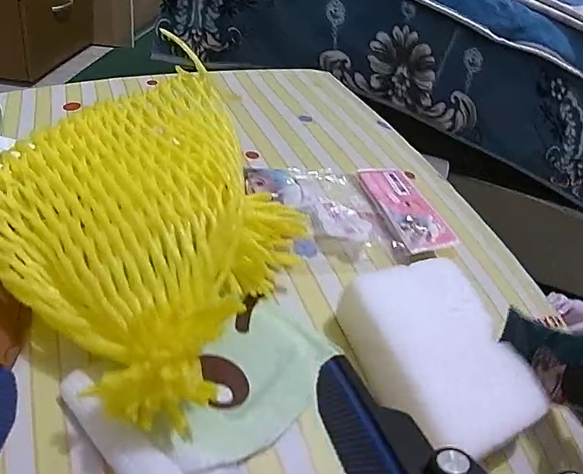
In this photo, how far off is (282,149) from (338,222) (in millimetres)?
96

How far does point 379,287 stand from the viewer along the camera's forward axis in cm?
22.1

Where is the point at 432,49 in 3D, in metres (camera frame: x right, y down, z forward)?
(0.191, -0.233, 0.549)

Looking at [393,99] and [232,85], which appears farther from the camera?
[393,99]

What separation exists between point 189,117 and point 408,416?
19.5cm

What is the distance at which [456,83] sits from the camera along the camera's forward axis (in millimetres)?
573

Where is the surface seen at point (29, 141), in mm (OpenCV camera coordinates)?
(-134, -52, 213)

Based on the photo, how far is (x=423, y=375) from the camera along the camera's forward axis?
0.605 ft

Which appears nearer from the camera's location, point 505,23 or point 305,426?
point 305,426

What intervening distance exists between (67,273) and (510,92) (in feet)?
1.905

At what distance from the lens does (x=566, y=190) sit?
63.0 centimetres

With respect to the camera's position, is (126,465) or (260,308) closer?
(126,465)

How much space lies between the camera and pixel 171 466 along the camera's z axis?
14.9 centimetres

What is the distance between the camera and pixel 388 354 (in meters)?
0.196

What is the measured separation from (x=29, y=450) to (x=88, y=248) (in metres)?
0.087

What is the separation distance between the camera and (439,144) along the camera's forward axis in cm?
65.6

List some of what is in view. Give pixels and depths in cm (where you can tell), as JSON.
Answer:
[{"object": "yellow foam net", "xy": [115, 240]}, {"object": "white foam block", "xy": [441, 354], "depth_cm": 19.5}, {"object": "pale green cloth", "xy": [263, 384], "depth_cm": 19.1}, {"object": "folded white tissue", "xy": [145, 468], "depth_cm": 14.7}]

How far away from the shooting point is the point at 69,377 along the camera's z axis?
167mm
